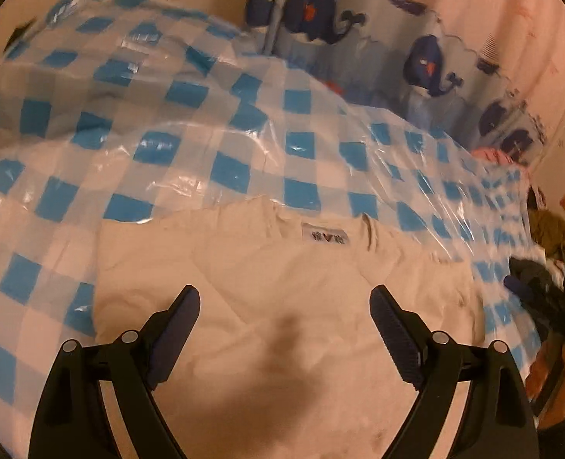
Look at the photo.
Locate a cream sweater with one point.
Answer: (285, 281)
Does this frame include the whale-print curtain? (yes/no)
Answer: Yes.
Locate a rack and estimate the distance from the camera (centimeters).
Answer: Not visible.
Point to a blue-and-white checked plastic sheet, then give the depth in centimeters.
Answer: (227, 126), 31.3 cm
